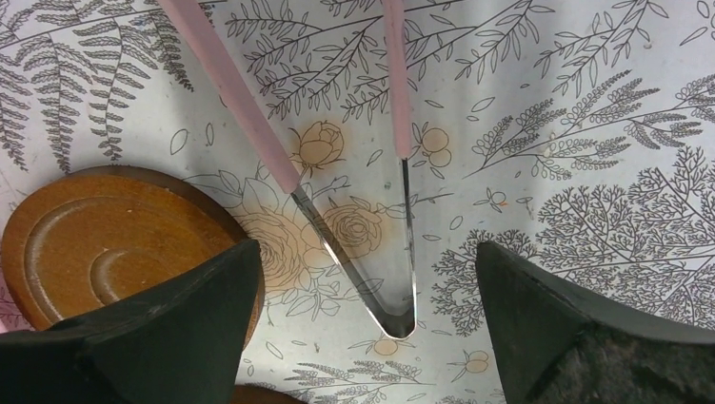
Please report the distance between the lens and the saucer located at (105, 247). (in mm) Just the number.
175

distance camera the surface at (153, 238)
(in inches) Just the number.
6.8

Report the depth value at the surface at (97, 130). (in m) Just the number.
0.162

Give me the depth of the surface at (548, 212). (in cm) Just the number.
16.9

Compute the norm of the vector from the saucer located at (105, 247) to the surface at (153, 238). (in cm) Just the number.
2.3

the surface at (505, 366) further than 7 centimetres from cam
yep

